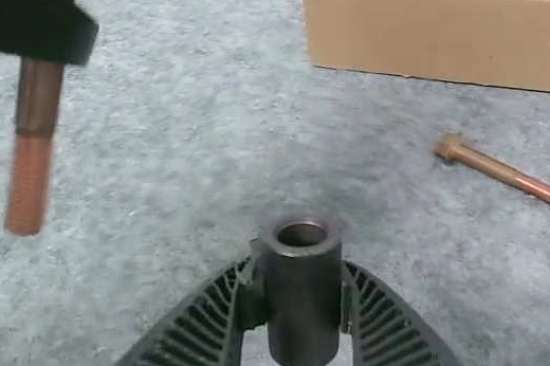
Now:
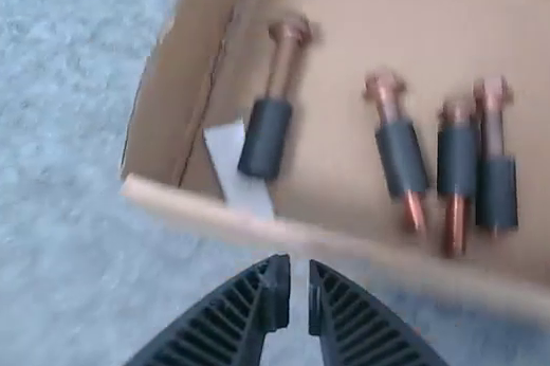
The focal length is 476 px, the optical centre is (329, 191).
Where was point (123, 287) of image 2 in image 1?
[292, 96]
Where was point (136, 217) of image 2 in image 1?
[295, 65]
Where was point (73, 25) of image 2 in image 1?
out of view
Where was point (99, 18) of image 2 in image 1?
out of view
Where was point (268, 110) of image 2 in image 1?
out of view
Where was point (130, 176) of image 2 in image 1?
out of view
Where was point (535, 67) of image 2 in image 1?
out of view
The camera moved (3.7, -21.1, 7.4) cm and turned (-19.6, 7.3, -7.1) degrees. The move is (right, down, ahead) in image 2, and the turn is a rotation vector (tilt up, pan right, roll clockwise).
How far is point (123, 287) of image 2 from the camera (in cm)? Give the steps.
Match in image 1: (292, 96)
Lens distortion: small
With the camera's turn undone = (292, 96) rotated by (19.6, -7.3, 7.1) degrees = (245, -106)
Parallax in y = -106 - 287 = -393 px
Pixels from centre = -106 - 191 = -297 px
Depth = (focal length * move down - pixels from centre * move ahead) / parallax = (476 * (-21.1) - (-297) * 7.4) / (-393) = (-10043.6 - (-2197.8)) / (-393) = -7845.8 / (-393) = 20.0 cm
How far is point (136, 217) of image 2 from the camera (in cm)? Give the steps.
Match in image 1: (295, 65)
Lens distortion: small
With the camera's turn undone = (295, 65) rotated by (19.6, -7.3, 7.1) degrees = (252, -148)
Parallax in y = -148 - 217 = -365 px
Pixels from centre = -148 - 191 = -339 px
Depth = (focal length * move down - pixels from centre * move ahead) / parallax = (476 * (-21.1) - (-339) * 7.4) / (-365) = (-10043.6 - (-2508.6)) / (-365) = -7535 / (-365) = 20.6 cm
